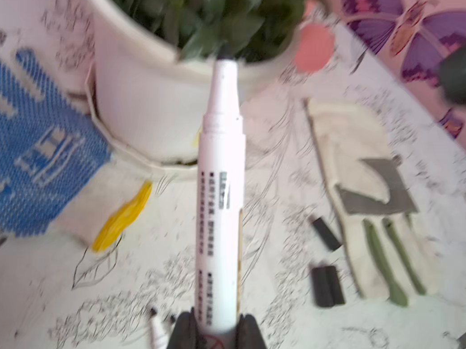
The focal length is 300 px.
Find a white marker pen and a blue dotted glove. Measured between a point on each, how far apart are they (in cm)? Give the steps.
White marker pen: pixel (221, 140), depth ≈ 8.3 cm
Blue dotted glove: pixel (36, 144), depth ≈ 26.1 cm
Gap across the image ≈ 15.6 cm
Depth gap = 26.1 - 8.3 = 17.8 cm
Straight-line distance = √(gap across the image² + depth gap²) = √(15.6² + 17.8²) = 23.7 cm
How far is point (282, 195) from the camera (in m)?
0.337
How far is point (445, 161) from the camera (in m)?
0.483
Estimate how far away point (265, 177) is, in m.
0.340
